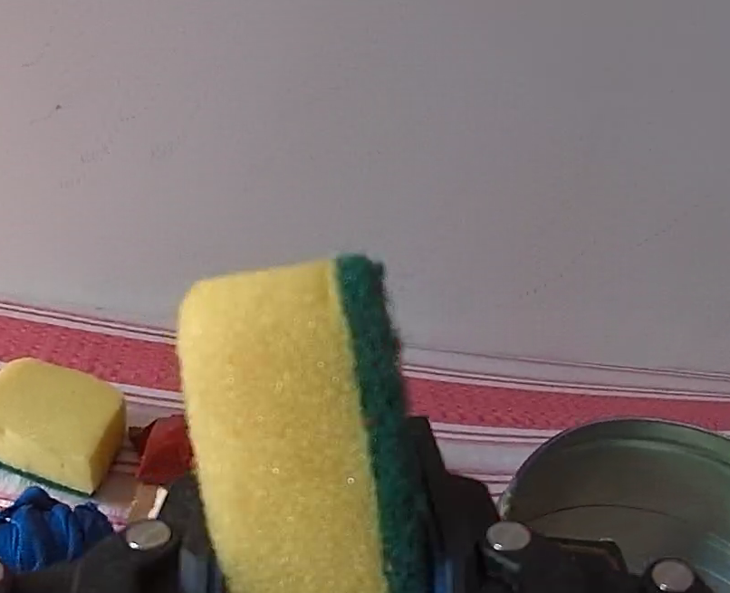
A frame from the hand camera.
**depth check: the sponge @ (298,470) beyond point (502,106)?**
no

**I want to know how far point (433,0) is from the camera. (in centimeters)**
33.9 cm

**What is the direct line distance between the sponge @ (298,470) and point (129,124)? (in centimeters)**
30.7 cm

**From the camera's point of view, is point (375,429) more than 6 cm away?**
yes

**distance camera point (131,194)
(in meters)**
0.342 m

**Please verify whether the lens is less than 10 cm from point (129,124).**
no

